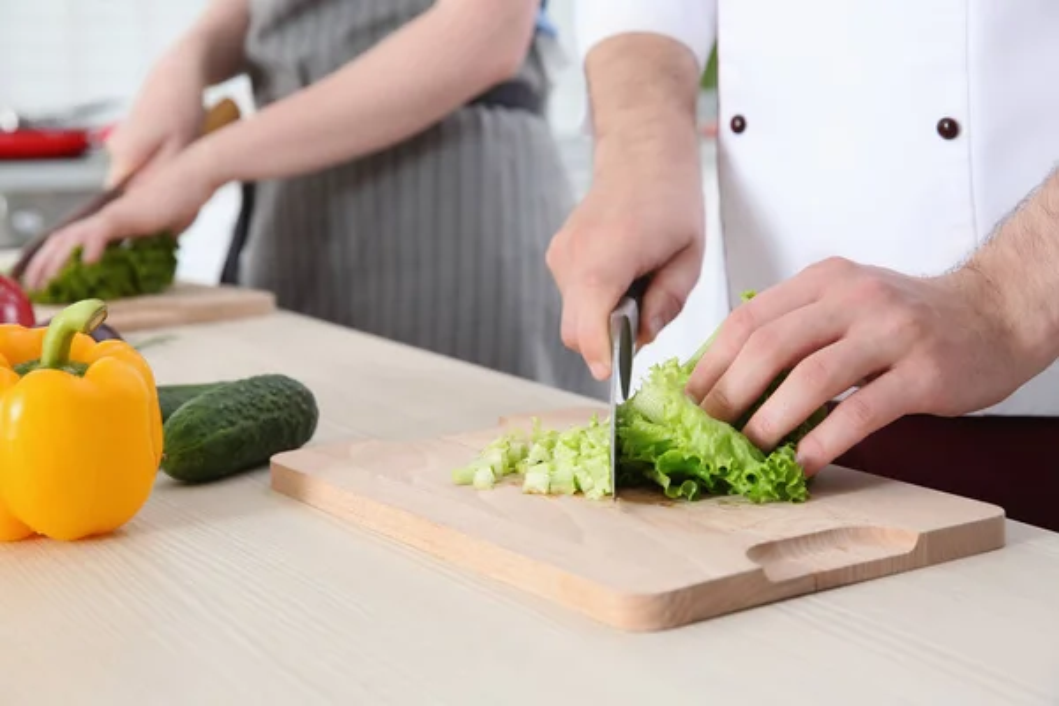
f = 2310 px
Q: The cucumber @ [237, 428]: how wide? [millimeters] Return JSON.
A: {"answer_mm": 46}
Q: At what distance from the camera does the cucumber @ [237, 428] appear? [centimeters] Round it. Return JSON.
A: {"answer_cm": 120}
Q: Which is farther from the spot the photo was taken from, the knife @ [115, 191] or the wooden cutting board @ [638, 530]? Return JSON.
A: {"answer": "knife"}
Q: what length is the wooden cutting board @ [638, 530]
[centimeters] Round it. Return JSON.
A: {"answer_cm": 33}
